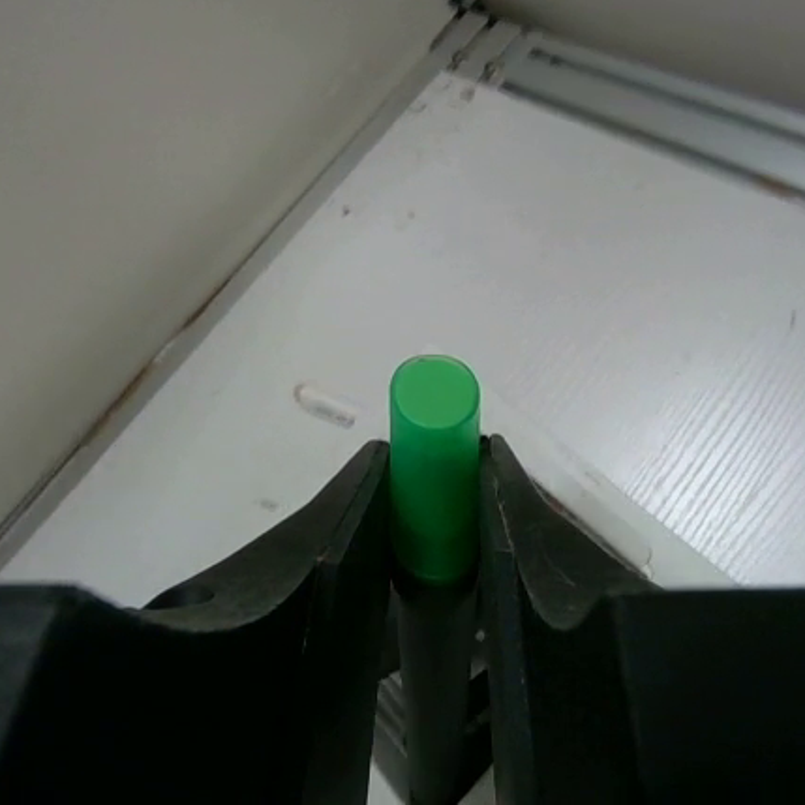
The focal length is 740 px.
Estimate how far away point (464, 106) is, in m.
0.448
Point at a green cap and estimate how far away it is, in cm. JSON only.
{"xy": [432, 391], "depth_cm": 12.5}
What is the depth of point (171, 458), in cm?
40.8
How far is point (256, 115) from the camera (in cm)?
43.1
